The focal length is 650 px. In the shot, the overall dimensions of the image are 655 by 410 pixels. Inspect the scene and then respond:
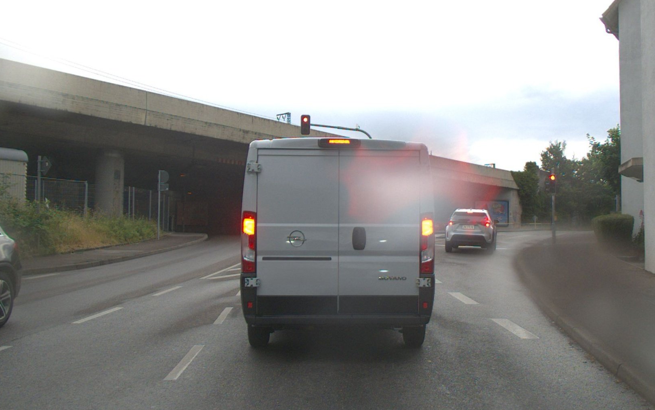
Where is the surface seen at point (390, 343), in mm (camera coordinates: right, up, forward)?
(683, -1425, 7056)

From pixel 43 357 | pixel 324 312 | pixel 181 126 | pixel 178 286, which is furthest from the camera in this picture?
pixel 181 126

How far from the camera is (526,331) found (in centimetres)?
837

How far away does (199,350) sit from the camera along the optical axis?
7106mm

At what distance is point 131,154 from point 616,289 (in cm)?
3360

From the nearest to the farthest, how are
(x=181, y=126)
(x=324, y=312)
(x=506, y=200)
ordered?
(x=324, y=312) → (x=181, y=126) → (x=506, y=200)

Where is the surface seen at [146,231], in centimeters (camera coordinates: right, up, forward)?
(-814, -112, 2980)

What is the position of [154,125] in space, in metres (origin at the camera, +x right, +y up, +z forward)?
(-9.28, 4.09, 35.55)

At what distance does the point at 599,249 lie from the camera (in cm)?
2233

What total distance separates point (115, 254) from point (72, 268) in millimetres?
3572

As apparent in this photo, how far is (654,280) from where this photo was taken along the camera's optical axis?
12.6m

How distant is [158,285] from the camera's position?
1367 cm

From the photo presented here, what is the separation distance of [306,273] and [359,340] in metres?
1.10

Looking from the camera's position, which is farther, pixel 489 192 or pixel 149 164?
pixel 489 192

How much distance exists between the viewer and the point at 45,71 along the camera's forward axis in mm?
30988

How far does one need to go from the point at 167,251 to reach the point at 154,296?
1349 cm

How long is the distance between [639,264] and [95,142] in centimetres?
2879

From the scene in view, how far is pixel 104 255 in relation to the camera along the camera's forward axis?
2140 centimetres

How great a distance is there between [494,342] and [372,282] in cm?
193

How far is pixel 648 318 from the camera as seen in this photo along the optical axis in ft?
28.2

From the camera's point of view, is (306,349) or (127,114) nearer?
(306,349)

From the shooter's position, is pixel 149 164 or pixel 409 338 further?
pixel 149 164

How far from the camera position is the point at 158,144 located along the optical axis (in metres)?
38.8
